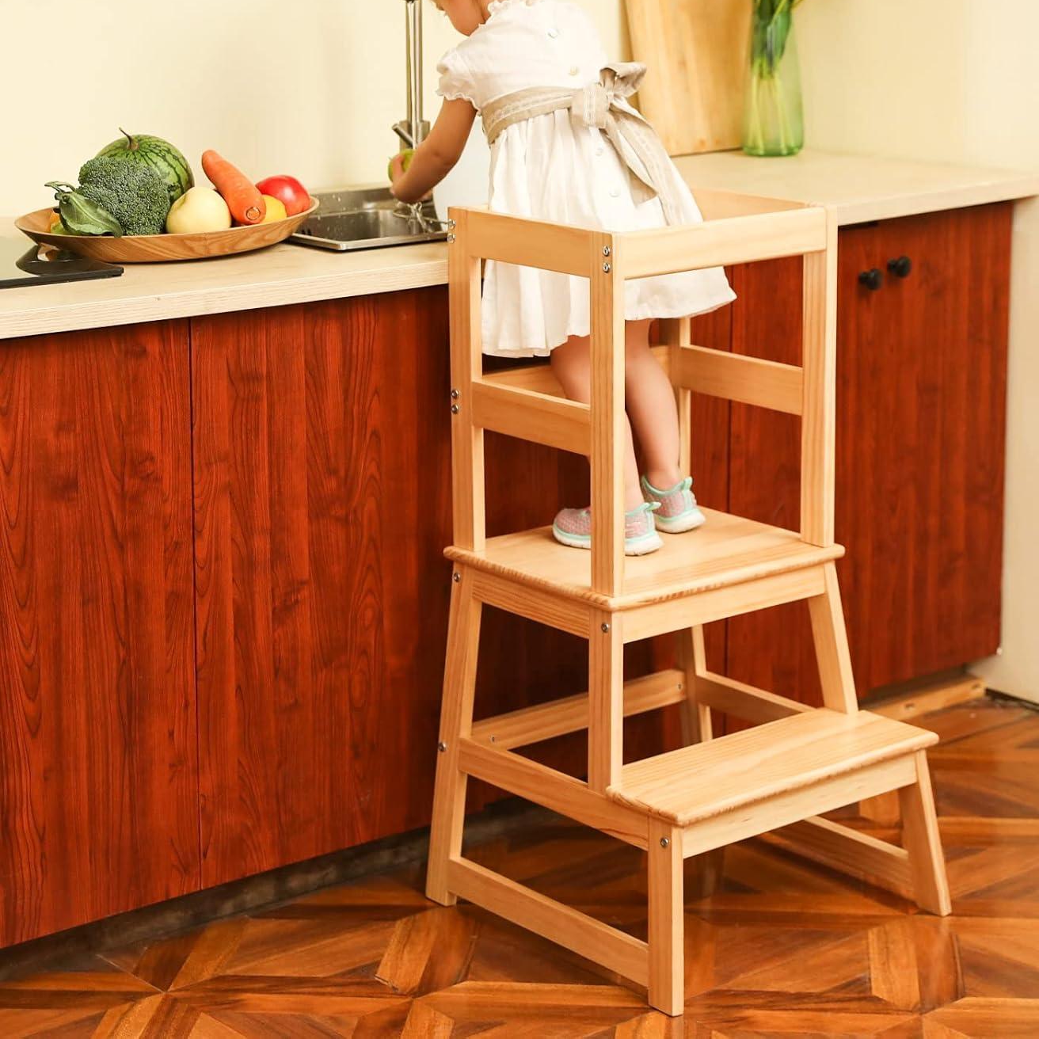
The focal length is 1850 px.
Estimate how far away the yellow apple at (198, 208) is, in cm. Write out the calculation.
Endpoints: (166, 217), (231, 217)
Actual size: about 7.9 cm
Size in the image = 231 - 166 = 65 px
Depth = focal length * actual size / size in the image = 1850 * 7.9 / 65 = 224.8 cm
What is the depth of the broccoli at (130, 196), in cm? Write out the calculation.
Endpoints: (79, 192), (169, 193)
Actual size: about 10.9 cm
Size in the image = sqrt((169 - 79)^2 + (193 - 192)^2) = 90 px
Depth = focal length * actual size / size in the image = 1850 * 10.9 / 90 = 224.1 cm
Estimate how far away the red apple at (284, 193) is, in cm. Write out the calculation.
Endpoints: (266, 177), (308, 210)
Actual size: about 7.0 cm
Size in the image = sqrt((308 - 266)^2 + (210 - 177)^2) = 53 px
Depth = focal length * actual size / size in the image = 1850 * 7.0 / 53 = 244.3 cm
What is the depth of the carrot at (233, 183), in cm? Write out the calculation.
Endpoints: (212, 149), (257, 224)
Actual size: about 10.9 cm
Size in the image = sqrt((257 - 212)^2 + (224 - 149)^2) = 87 px
Depth = focal length * actual size / size in the image = 1850 * 10.9 / 87 = 231.8 cm
